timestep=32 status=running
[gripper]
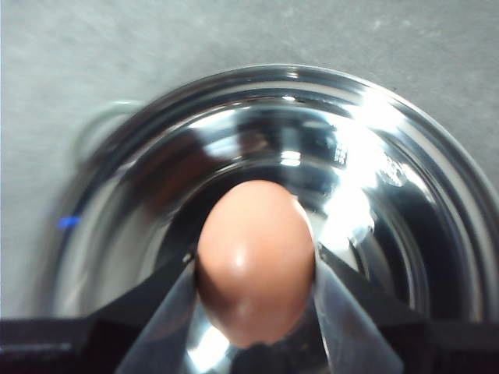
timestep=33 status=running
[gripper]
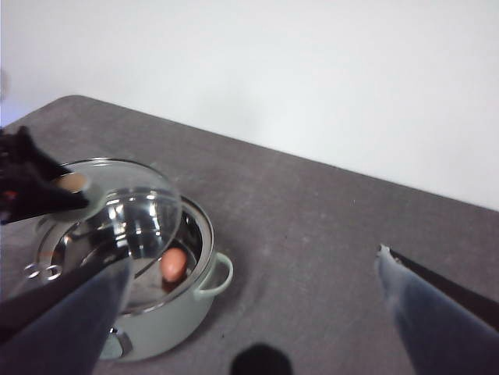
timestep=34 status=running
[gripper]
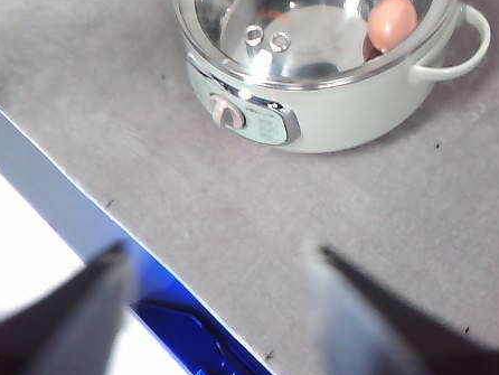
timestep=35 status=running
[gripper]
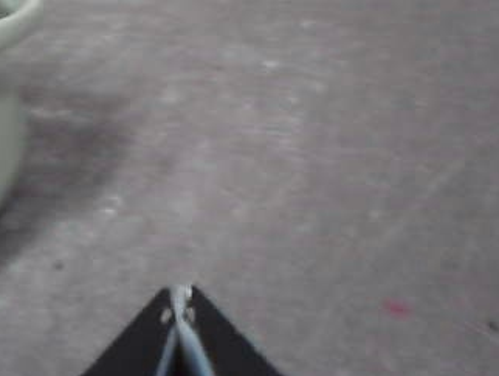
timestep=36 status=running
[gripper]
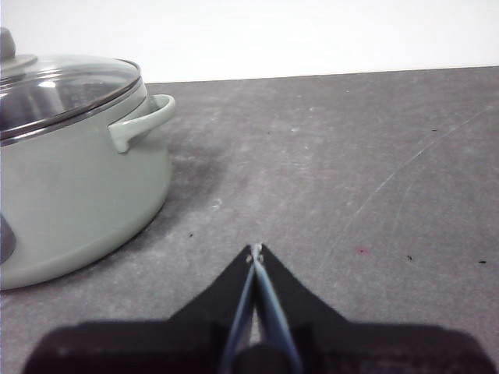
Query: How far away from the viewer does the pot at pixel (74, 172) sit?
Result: 26.1 centimeters
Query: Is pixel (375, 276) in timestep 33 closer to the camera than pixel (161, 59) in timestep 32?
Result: nope
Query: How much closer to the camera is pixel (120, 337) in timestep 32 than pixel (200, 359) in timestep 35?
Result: 3.2 centimeters
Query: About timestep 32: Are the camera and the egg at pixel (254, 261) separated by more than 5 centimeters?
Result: yep
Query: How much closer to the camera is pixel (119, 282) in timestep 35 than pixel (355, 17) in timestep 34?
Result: 18.7 centimeters
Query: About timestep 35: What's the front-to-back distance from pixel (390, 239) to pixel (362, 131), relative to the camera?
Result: 8.8 centimeters
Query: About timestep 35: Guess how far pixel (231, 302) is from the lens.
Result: 31.2 centimeters
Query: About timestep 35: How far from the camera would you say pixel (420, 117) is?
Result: 44.3 centimeters
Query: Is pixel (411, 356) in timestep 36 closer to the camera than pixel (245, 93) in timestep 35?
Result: yep
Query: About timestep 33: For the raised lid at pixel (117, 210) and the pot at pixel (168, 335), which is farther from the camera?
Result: the raised lid
